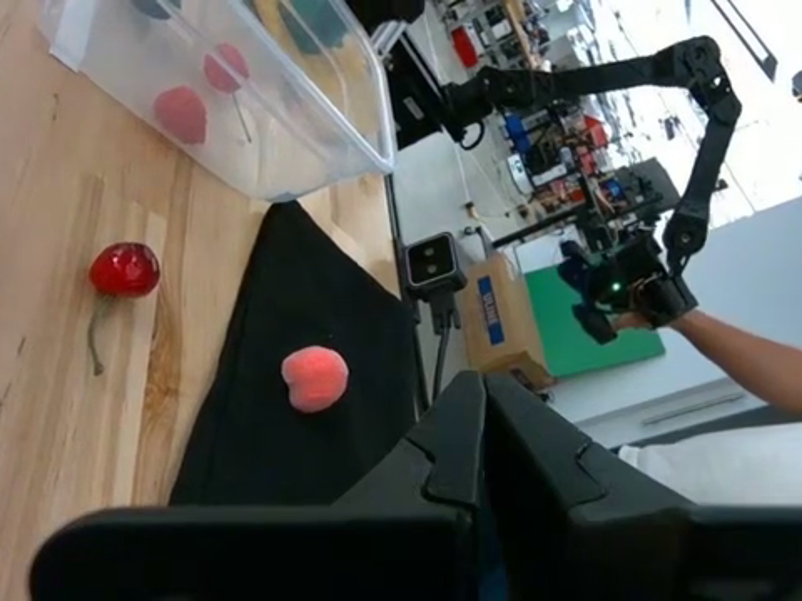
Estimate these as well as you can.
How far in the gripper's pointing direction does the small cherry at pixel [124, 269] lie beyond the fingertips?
9.6 centimetres
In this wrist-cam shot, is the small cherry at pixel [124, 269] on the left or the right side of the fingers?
Left
